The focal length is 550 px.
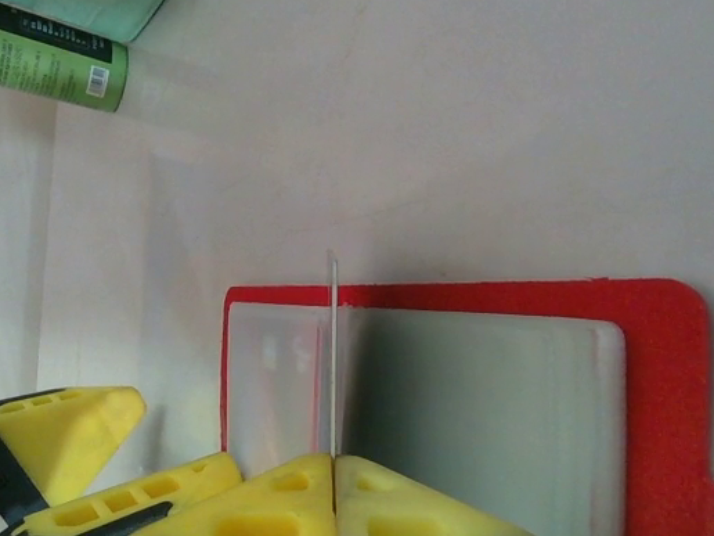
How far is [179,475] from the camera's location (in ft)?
0.521

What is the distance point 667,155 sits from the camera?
9.2 cm

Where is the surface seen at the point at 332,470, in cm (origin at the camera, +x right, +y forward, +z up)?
(-0.4, 8.4, -3.2)

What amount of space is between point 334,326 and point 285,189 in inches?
2.52

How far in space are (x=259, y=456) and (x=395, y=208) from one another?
87 mm

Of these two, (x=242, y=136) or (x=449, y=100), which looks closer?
(x=449, y=100)

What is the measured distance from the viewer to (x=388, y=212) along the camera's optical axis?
0.144 m

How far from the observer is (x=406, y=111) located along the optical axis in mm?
143

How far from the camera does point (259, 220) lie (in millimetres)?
199

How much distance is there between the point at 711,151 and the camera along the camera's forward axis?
87mm

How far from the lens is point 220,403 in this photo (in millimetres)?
200

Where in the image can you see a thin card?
[335,359]

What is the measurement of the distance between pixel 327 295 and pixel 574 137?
7.7 cm

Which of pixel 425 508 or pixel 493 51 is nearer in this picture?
pixel 425 508

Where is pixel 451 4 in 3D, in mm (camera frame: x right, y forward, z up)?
(23, 134, 63)

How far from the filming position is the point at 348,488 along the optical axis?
0.078 meters

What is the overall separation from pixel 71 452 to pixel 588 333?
0.749 feet

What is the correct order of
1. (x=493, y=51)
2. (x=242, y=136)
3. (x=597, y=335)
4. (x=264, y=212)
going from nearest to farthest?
(x=597, y=335)
(x=493, y=51)
(x=264, y=212)
(x=242, y=136)
